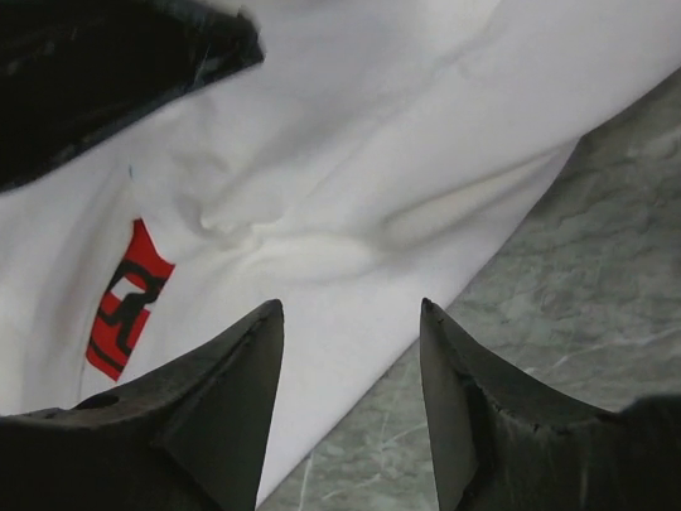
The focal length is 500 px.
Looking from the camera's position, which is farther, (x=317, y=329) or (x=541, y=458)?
(x=317, y=329)

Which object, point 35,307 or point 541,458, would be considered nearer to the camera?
point 541,458

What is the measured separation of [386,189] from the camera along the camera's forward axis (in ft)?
0.648

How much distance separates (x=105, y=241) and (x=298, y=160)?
133 mm

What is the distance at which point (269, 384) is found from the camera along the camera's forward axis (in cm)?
13.0

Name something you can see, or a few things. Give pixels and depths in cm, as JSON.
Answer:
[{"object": "logo", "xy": [130, 299], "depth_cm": 28.7}]

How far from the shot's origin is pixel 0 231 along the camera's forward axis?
12.06 inches

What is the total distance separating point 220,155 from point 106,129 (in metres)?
0.091

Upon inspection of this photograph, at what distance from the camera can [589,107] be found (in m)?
0.163

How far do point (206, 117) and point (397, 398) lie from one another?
156 millimetres

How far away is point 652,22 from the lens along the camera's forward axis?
149 millimetres

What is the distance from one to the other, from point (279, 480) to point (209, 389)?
228 millimetres

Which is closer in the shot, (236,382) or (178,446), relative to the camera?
(178,446)

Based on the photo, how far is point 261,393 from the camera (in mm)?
122

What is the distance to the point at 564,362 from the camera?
0.651ft

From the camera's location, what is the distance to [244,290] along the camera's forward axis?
24.8 centimetres

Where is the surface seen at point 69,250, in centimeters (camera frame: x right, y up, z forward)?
(-15.3, 0.3, 28.8)

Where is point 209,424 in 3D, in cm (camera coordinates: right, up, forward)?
(-2.2, -2.8, 8.5)
